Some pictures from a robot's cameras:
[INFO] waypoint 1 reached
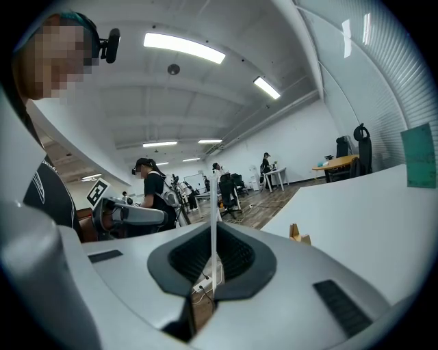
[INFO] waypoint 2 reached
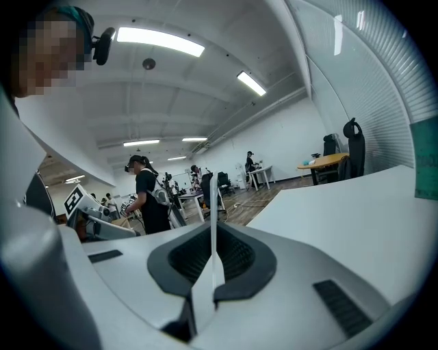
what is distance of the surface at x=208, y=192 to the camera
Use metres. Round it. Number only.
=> 2.6
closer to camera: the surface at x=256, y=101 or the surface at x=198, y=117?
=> surface at x=256, y=101
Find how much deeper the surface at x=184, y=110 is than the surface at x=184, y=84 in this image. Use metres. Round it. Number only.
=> 1.2
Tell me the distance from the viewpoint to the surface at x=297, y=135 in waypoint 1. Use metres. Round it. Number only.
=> 3.3
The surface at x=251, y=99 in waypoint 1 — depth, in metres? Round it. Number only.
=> 3.7
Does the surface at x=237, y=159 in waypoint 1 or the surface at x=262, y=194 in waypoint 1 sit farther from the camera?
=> surface at x=237, y=159 in waypoint 1
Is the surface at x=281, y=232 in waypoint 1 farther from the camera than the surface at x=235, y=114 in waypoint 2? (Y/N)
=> N.
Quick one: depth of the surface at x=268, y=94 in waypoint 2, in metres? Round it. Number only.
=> 3.1
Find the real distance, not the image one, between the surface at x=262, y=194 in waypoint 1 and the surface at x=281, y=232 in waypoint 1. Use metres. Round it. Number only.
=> 4.1
